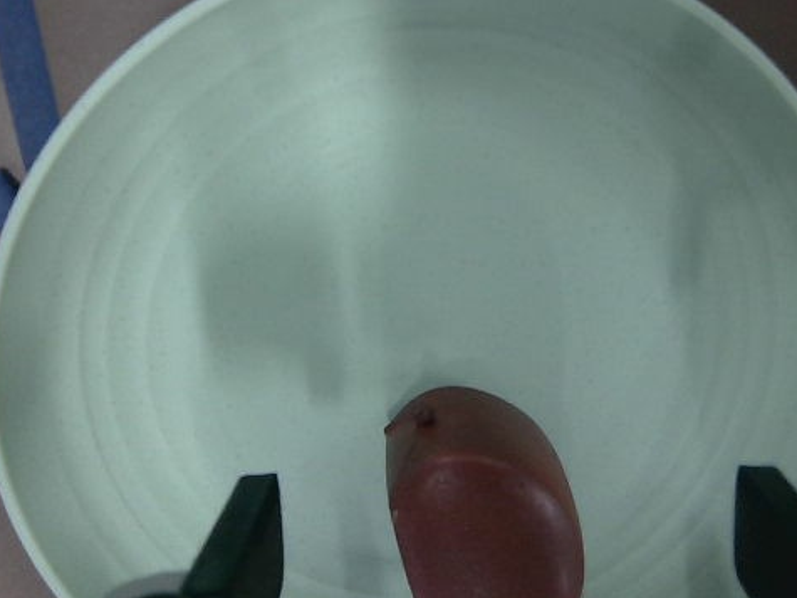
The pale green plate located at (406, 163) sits 181 millimetres from the camera.
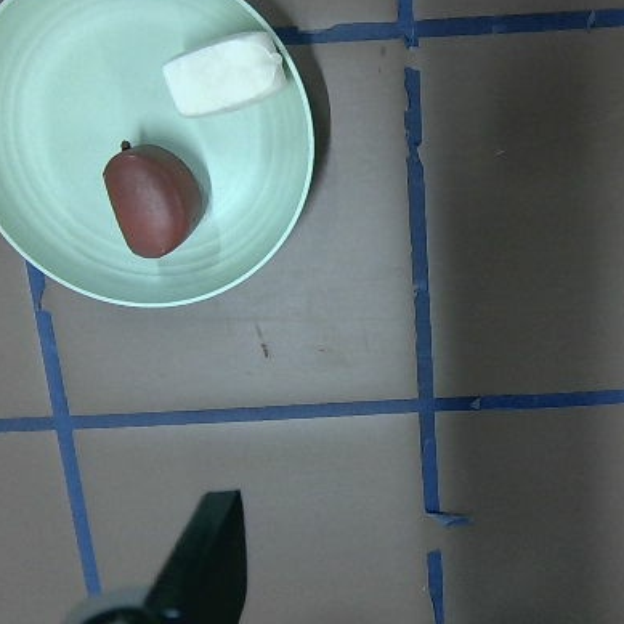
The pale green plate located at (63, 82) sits 432 millimetres from the camera.
